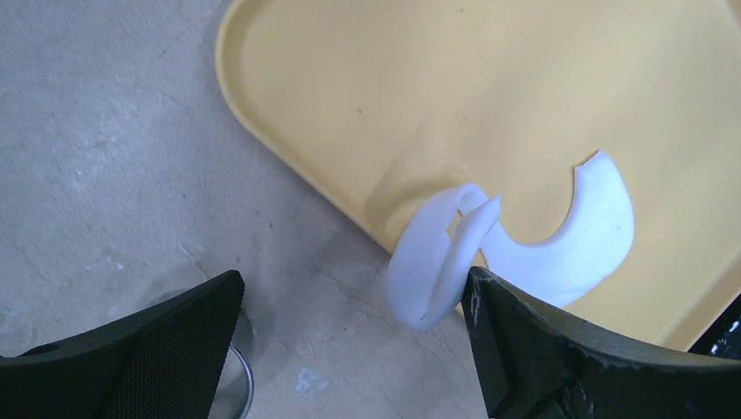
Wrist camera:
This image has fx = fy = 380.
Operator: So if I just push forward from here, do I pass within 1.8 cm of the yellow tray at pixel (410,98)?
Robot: No
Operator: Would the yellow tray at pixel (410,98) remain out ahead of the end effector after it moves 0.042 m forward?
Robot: Yes
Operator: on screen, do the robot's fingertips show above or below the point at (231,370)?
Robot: Above
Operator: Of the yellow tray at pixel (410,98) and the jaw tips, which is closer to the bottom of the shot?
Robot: The jaw tips
